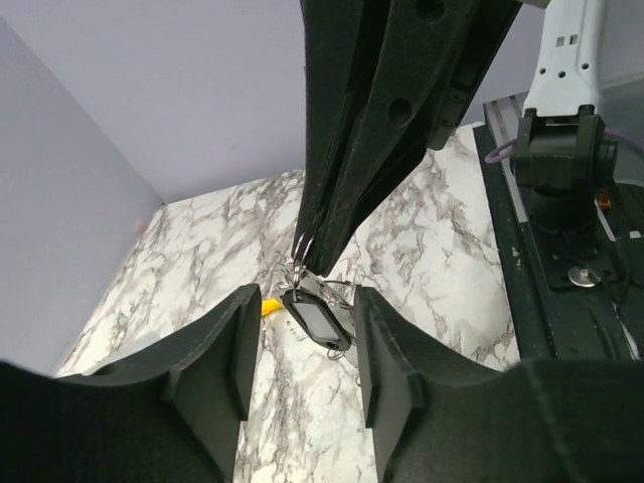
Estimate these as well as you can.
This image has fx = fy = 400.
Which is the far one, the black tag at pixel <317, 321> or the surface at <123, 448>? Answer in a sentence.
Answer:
Between the black tag at pixel <317, 321> and the surface at <123, 448>, the object deeper in the scene is the black tag at pixel <317, 321>.
